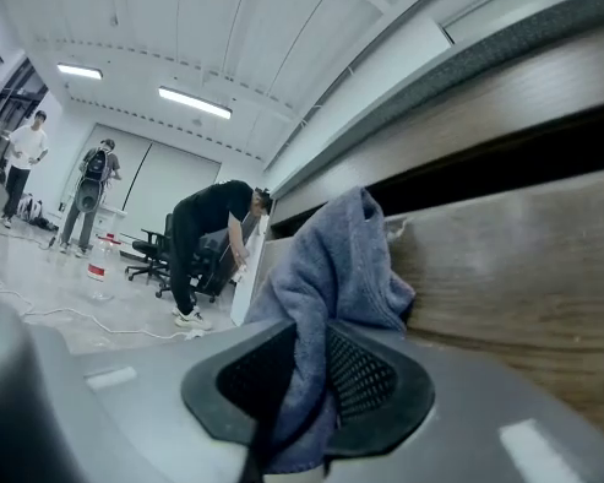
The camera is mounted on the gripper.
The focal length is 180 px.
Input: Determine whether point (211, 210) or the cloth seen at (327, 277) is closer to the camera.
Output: The cloth seen at (327, 277) is closest.
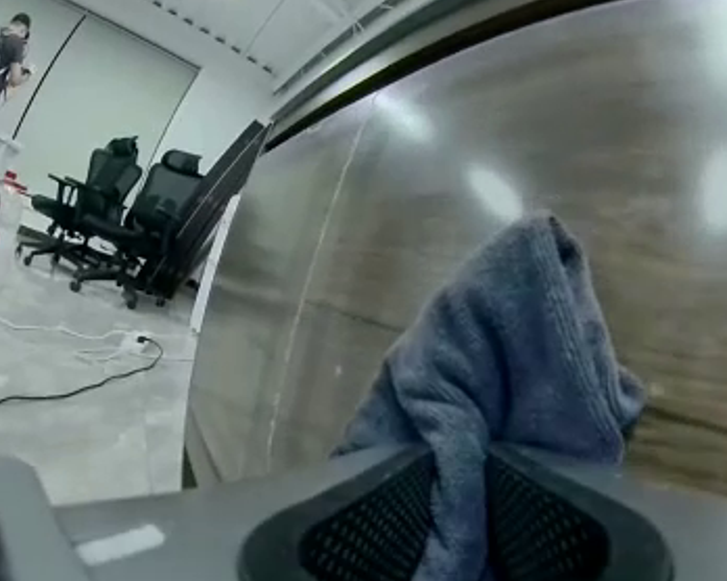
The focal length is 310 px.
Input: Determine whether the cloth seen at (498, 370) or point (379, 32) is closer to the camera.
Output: The cloth seen at (498, 370) is closest.
